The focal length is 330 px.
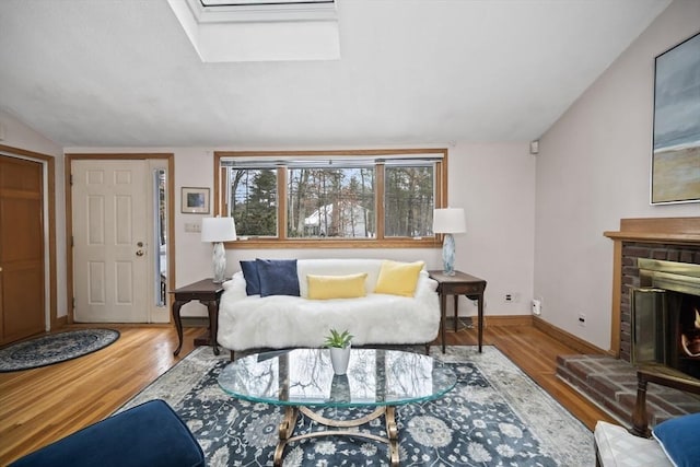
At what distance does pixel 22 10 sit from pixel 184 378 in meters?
2.97

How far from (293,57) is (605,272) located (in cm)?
331

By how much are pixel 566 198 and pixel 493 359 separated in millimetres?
1816

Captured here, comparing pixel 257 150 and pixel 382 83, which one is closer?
pixel 382 83

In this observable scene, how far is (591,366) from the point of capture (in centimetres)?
244

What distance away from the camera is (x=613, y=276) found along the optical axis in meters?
2.80

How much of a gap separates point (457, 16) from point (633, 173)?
184 cm

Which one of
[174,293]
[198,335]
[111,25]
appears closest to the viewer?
[111,25]

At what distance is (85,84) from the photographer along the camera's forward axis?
10.1 ft

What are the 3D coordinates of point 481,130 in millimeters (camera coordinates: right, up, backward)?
(1492, 1164, -3764)

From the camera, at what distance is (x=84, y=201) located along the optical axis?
4074 millimetres

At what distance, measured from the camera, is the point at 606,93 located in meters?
2.92

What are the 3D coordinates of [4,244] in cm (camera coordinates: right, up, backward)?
(-357, -11, -344)

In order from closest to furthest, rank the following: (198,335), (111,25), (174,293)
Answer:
(111,25) < (174,293) < (198,335)

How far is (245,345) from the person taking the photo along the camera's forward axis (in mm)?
2957

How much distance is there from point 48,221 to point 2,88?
1474mm

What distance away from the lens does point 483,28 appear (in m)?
2.57

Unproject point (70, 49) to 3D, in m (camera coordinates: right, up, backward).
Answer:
(-2.29, 1.50, -2.72)

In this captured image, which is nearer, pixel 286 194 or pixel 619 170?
pixel 619 170

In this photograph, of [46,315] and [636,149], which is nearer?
[636,149]

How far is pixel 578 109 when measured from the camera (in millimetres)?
3258

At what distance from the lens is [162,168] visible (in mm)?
4062

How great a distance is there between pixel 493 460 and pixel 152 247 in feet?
13.3
